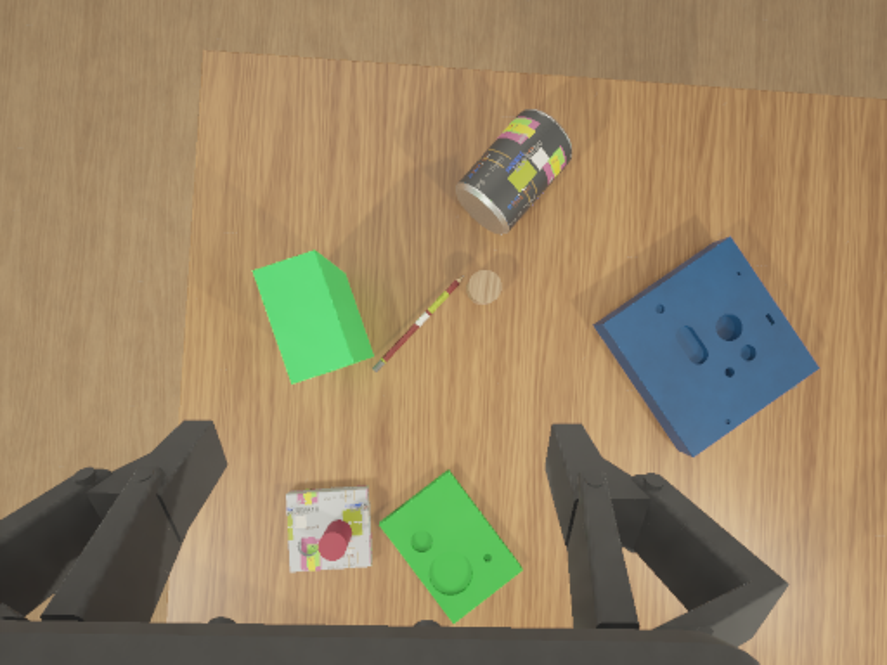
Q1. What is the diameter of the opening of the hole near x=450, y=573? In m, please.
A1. 0.049 m.

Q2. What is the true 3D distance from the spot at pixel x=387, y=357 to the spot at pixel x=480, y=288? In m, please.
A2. 0.129 m.

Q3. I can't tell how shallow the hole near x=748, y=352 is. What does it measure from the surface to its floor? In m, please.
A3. 0.008 m.

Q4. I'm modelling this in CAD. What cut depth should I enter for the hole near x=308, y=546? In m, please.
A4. 0.006 m.

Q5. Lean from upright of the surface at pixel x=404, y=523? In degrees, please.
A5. 90°.

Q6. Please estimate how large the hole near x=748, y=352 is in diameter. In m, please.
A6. 0.018 m.

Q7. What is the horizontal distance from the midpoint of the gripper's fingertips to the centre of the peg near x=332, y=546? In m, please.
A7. 0.198 m.

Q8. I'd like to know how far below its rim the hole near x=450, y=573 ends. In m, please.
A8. 0.004 m.

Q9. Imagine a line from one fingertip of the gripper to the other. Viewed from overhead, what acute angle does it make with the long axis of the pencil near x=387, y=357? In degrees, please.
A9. 47°.

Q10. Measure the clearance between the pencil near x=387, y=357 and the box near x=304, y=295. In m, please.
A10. 0.007 m.

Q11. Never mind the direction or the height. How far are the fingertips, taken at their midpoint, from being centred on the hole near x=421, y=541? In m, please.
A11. 0.190 m.

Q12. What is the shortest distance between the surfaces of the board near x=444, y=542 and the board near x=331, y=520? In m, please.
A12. 0.010 m.

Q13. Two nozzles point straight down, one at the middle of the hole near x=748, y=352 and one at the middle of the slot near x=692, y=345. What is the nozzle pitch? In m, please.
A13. 0.063 m.

